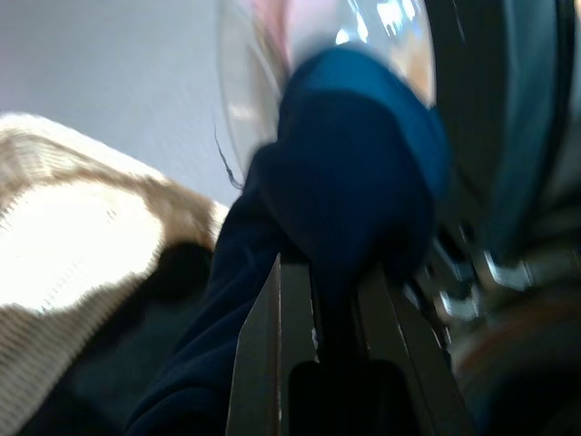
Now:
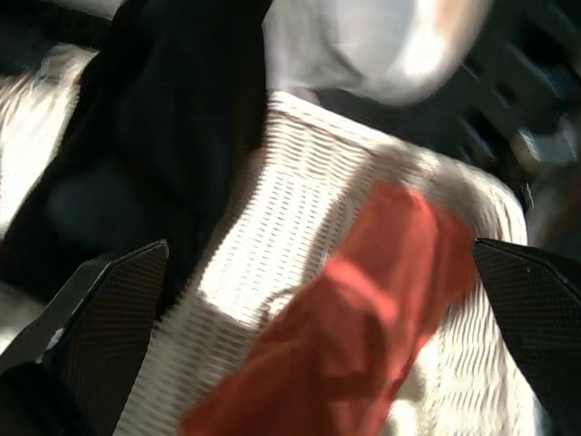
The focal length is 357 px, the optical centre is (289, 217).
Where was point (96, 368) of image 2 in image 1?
on the gripper
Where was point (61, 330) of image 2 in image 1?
on the gripper
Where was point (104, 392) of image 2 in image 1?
on the gripper
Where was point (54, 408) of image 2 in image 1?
on the gripper
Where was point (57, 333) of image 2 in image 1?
on the gripper
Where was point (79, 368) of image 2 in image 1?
on the gripper
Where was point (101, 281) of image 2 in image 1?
on the gripper
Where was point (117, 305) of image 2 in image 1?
on the gripper
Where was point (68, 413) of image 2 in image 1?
on the gripper
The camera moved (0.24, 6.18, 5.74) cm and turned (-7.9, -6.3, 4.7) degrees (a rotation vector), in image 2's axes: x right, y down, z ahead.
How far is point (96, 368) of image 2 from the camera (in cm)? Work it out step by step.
Match in image 1: it moves with the camera, so can't triangulate
Estimated depth ≈ 7.1 cm
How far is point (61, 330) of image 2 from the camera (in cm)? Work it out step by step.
Match in image 1: it moves with the camera, so can't triangulate
Estimated depth ≈ 6.2 cm
